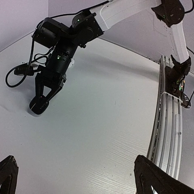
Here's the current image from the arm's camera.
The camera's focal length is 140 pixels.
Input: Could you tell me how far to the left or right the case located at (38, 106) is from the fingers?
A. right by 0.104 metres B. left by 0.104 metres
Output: B. left by 0.104 metres
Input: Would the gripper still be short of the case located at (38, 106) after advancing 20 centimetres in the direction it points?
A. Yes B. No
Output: A. Yes
